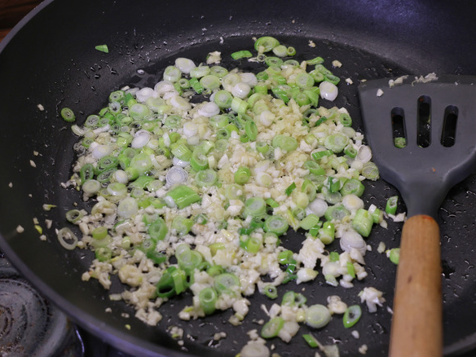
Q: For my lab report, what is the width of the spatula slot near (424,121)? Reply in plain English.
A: The physical width of the spatula slot near (424,121) comes out to 0.008 m.
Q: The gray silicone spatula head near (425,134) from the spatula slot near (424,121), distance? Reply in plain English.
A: The distance from the gray silicone spatula head near (425,134) to the spatula slot near (424,121) is 0.011 m.
